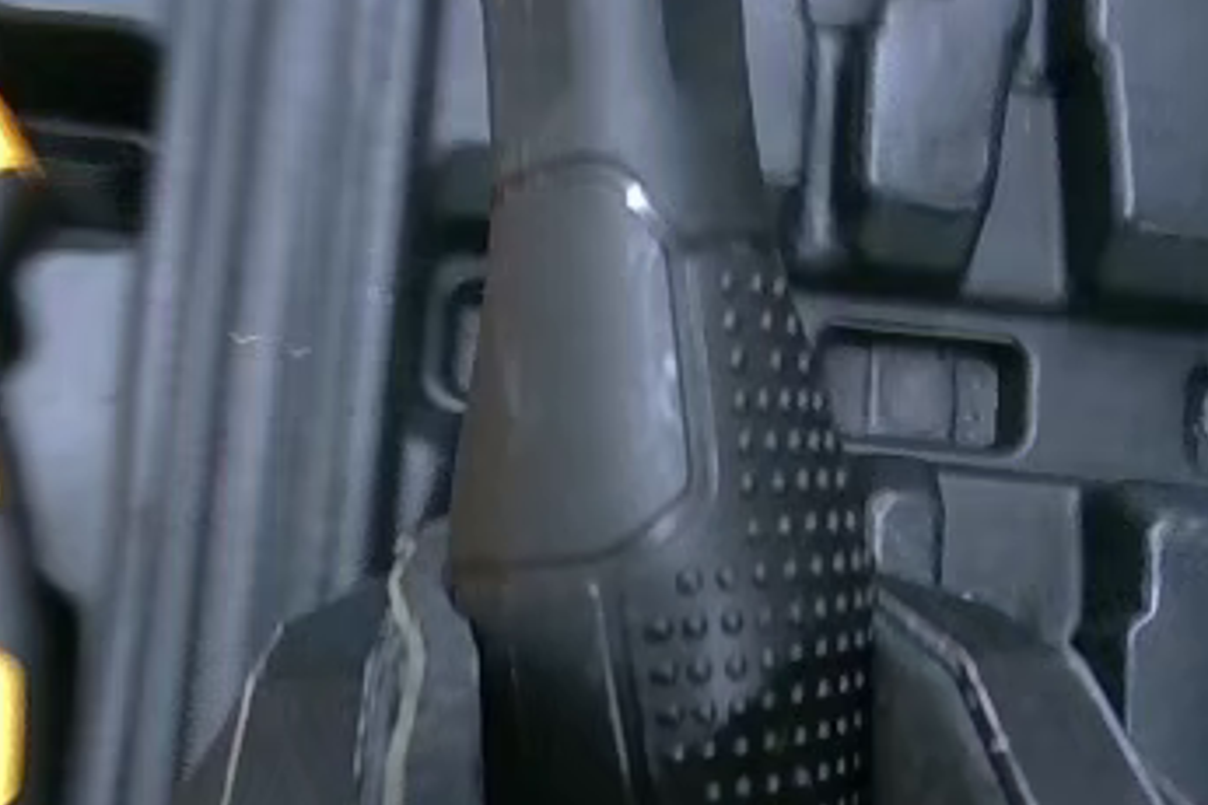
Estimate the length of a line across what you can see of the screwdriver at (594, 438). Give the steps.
True span ≈ 2.3 cm
Edges: (461, 441), (840, 435)
Span in the image = √((840 − 461)² + (441 − 435)²) = 379 px
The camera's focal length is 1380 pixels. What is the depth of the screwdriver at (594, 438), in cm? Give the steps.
Distance from the camera = focal length × true span ÷ span in the image = 1380 × 2.3 ÷ 379 = 8.4 cm
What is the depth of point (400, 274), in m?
0.147
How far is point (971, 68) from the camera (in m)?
0.154
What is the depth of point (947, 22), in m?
0.154
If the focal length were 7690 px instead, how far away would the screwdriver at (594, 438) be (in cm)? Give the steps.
Distance from the camera = focal length × true span ÷ span in the image = 7690 × 2.3 ÷ 379 = 46.7 cm
